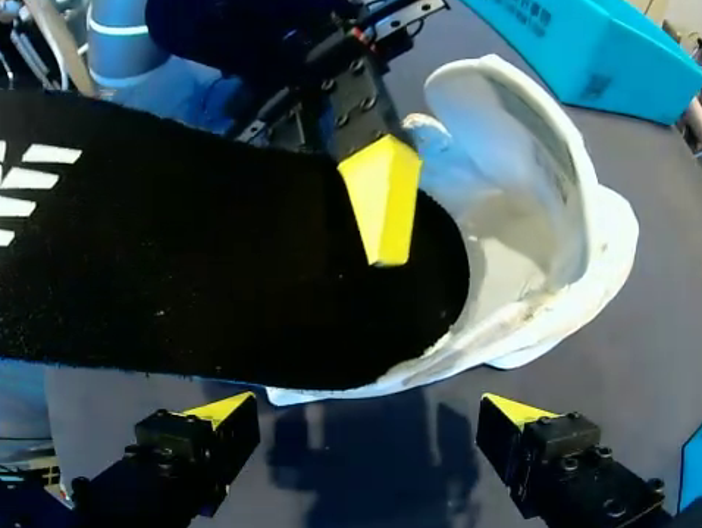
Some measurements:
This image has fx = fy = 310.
How far is the spot at pixel 510,384 from where the picture was taken (m)? A rough figure will do. Format: JSON
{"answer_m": 0.18}
The spot at pixel 245,78 and the spot at pixel 360,402: which of them is farther from the lens? Format: JSON
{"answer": "spot at pixel 360,402"}
Quick one: the spot at pixel 409,483 nearer the lens than the spot at pixel 312,65? Format: JSON
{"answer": false}
what's the real distance the spot at pixel 510,384 to the spot at pixel 360,402
In m, please. A rough figure will do. Format: JSON
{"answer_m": 0.10}
how far is it the spot at pixel 312,65 to the spot at pixel 470,486
In m, please. A rough figure will do. Format: JSON
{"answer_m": 0.25}
Estimate how far from the lens the spot at pixel 410,461 is. In m, please. A rough figure will do. Format: JSON
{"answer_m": 0.16}
i need the depth for the spot at pixel 470,486
In m, please. A rough figure will do. Format: JSON
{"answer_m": 0.15}
